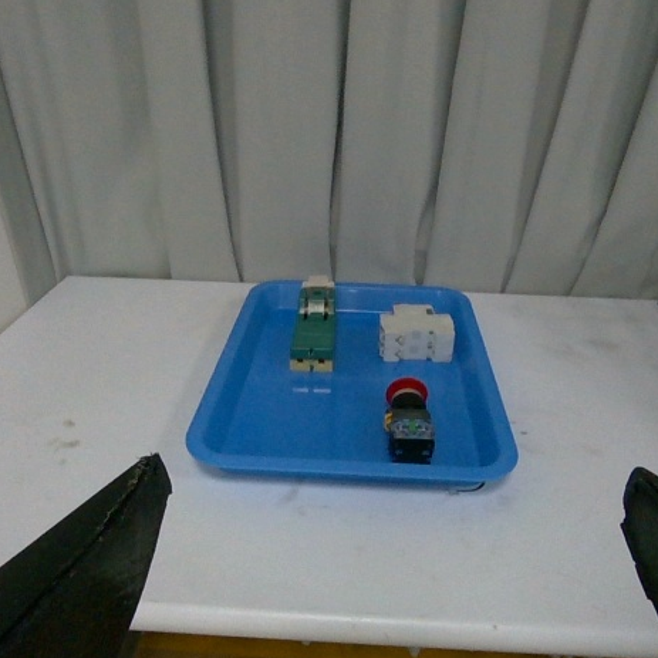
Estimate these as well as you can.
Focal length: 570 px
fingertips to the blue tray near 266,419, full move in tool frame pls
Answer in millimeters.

Left 71 millimeters, down 250 millimeters and forward 337 millimeters

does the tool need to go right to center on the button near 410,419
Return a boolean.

True

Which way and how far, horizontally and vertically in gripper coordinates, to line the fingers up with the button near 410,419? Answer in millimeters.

Right 53 millimeters and down 219 millimeters

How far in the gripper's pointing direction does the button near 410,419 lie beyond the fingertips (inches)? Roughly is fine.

12 inches

